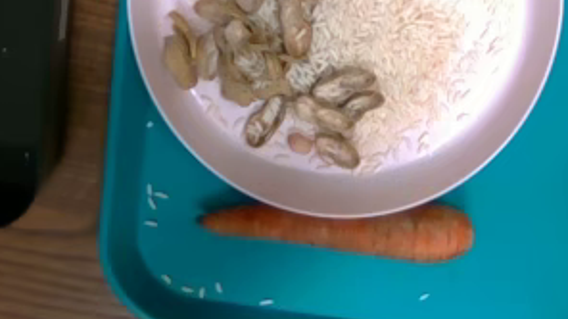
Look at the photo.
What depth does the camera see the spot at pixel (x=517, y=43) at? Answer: About 27.7 centimetres.
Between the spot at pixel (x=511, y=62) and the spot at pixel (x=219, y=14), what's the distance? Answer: About 13.4 centimetres.
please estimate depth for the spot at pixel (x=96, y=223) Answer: About 31.6 centimetres.
